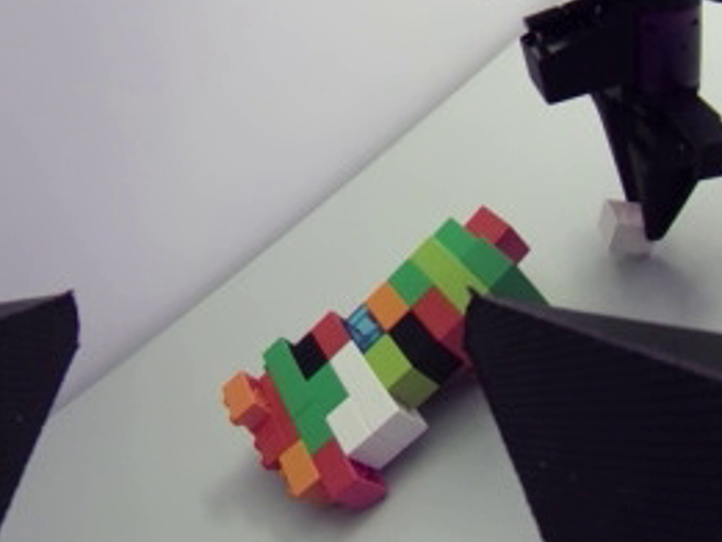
From this vantage point, how far off is the surface at 123,313? Round it.
around 0.69 metres
How far does the camera sit from the surface at 286,294? Round it.
around 0.62 metres
What is the distance between the camera and the surface at 623,150? Round it.
around 0.37 metres
Seen from the camera, which is farther off, the surface at 391,333 or the surface at 219,51?
the surface at 219,51
How much distance separates the camera from the surface at 208,532? Round it.
around 0.39 metres
